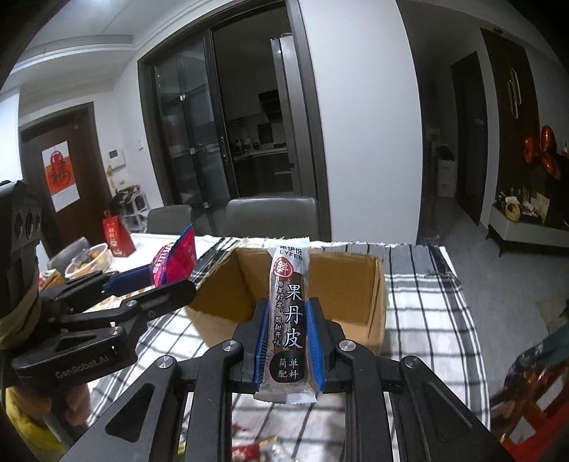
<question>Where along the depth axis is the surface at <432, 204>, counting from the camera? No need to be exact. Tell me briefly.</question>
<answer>246 cm, roughly.</answer>
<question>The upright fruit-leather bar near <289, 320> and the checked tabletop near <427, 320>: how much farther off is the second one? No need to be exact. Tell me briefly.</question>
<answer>That's about 22 cm.</answer>
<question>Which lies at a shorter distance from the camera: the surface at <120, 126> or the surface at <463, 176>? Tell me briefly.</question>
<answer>Pretty sure it's the surface at <120, 126>.</answer>
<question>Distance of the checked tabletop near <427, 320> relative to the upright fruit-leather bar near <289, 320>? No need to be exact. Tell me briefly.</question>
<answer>I'd say 35 cm.</answer>
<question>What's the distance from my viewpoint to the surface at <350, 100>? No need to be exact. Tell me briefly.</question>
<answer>It's roughly 100 cm from the lens.</answer>
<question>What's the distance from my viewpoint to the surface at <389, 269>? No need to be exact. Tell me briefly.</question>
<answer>Roughly 48 cm.</answer>
